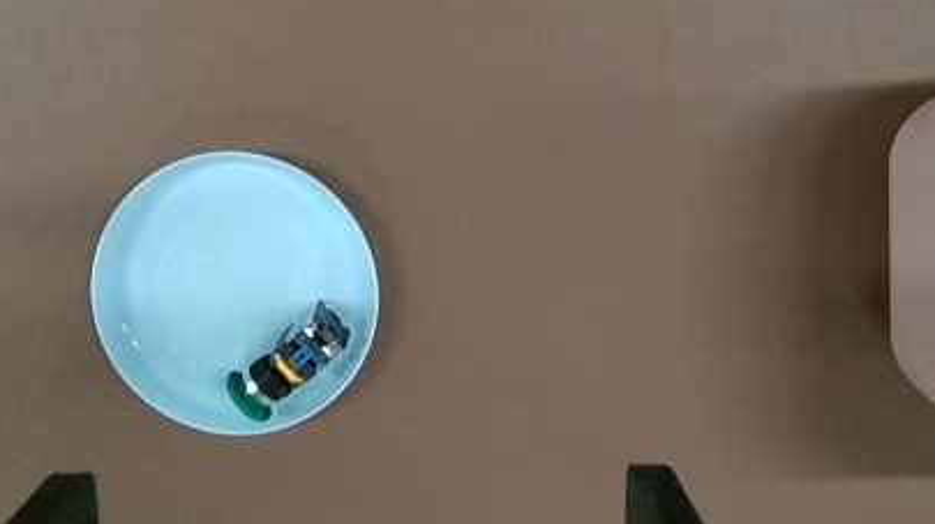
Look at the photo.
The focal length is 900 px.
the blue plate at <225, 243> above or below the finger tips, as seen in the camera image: above
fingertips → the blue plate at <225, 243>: 0.431 meters
